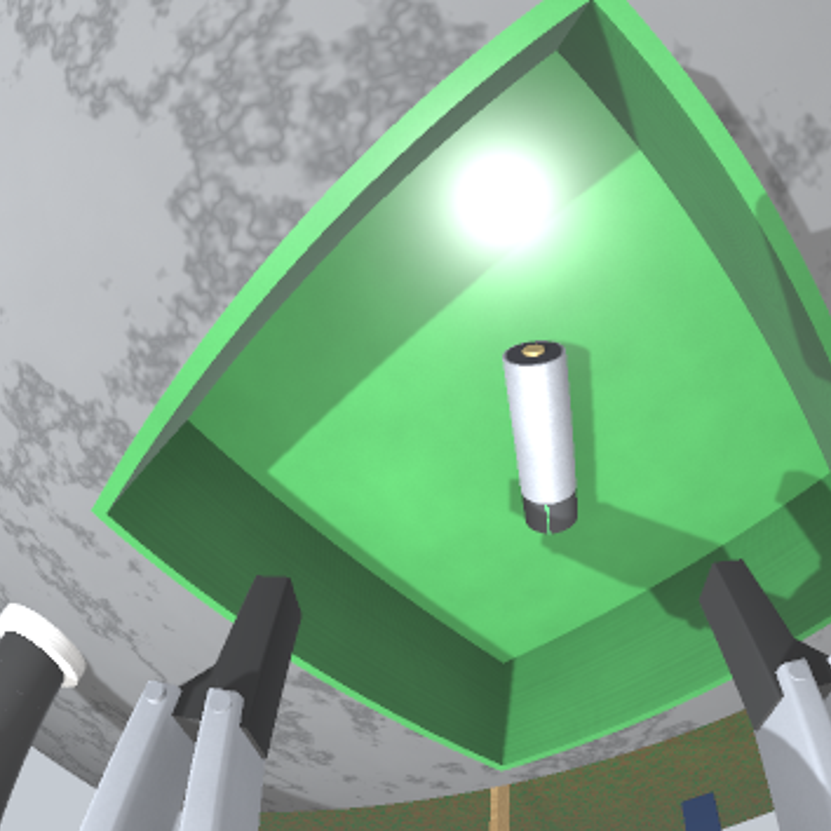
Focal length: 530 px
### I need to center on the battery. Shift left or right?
right

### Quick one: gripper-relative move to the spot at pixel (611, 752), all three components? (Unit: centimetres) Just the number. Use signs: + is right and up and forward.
(+9.9, -29.2, +8.9)

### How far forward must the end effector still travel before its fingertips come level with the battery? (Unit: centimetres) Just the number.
6.5

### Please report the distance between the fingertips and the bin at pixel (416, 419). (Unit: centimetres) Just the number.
9.3

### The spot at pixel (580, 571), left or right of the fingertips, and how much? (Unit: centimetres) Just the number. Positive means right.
+4.4

